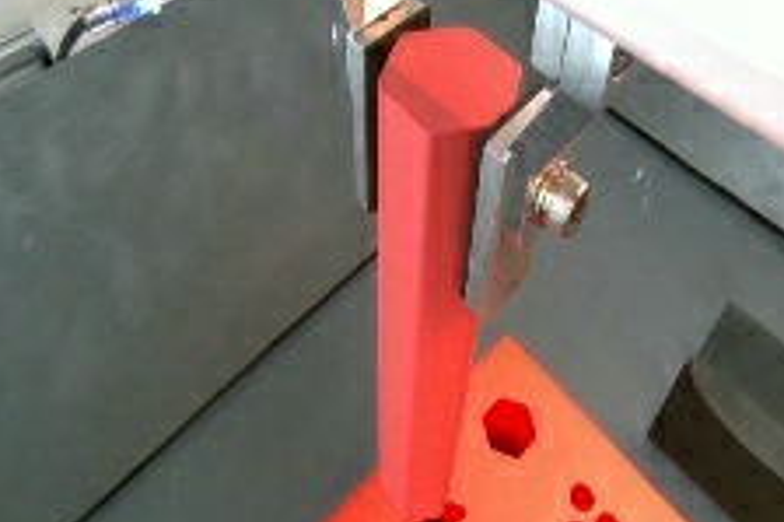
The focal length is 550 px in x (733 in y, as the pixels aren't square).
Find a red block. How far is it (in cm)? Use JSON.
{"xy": [439, 92], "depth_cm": 12.6}
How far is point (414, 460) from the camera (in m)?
0.209
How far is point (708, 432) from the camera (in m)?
0.378
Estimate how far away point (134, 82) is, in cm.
39.9
